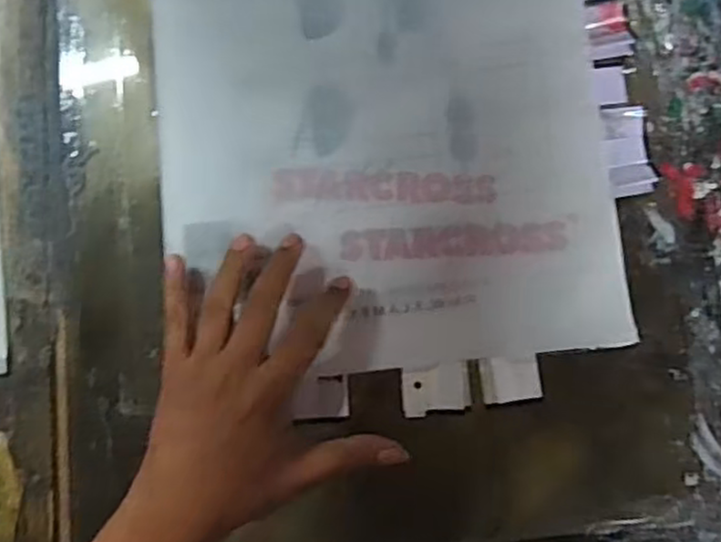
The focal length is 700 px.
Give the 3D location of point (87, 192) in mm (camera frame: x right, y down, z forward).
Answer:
(-186, -54, 480)

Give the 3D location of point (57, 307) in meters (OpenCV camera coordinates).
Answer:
(-0.200, 0.023, 0.468)

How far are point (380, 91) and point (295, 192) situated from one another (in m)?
0.093

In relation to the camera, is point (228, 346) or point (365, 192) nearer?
point (228, 346)

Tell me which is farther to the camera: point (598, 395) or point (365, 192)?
point (598, 395)

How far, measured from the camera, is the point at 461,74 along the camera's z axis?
479mm

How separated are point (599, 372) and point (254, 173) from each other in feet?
1.081

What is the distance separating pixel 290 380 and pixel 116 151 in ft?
0.672

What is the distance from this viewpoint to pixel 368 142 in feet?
1.568

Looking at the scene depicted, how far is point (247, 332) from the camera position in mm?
424

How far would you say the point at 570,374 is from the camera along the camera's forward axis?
595mm

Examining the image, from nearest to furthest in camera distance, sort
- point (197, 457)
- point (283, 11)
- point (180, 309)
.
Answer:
point (197, 457)
point (180, 309)
point (283, 11)

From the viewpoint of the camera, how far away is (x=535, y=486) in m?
0.600

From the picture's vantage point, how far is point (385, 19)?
488 mm

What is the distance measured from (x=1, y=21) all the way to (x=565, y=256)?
426mm

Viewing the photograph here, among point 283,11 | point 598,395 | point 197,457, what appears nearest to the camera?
point 197,457

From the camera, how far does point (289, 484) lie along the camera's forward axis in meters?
0.418

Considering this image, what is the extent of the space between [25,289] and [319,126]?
0.736 feet

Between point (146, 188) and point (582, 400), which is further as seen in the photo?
point (582, 400)

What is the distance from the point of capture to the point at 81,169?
1.584 ft

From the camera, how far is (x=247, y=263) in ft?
1.451

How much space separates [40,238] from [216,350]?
0.158 meters

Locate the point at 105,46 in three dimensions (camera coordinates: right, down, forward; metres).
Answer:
(-0.180, -0.159, 0.497)
